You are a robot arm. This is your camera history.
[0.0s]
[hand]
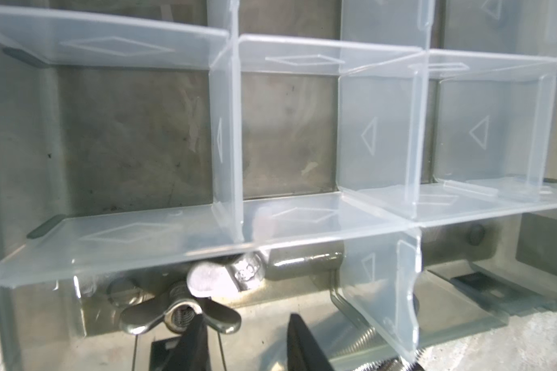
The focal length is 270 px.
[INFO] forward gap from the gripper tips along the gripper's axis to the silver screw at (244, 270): 39 mm
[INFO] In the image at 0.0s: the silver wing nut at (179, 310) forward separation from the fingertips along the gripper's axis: 26 mm
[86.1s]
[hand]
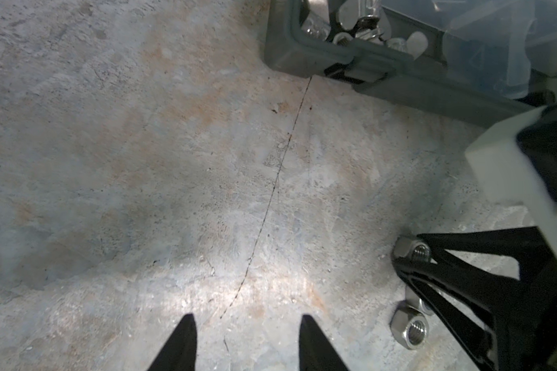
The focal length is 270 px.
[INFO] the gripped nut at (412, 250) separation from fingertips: 160 mm
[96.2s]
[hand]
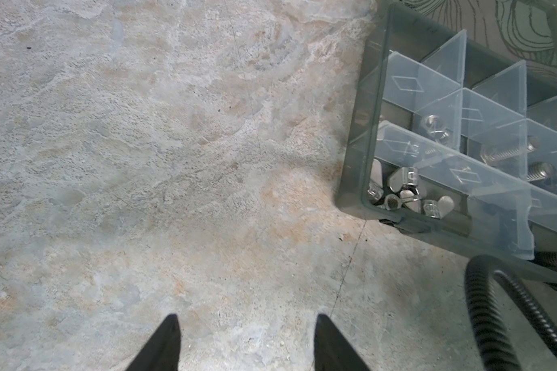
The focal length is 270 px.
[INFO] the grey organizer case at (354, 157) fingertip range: 186 mm
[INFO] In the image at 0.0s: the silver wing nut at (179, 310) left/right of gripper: Left
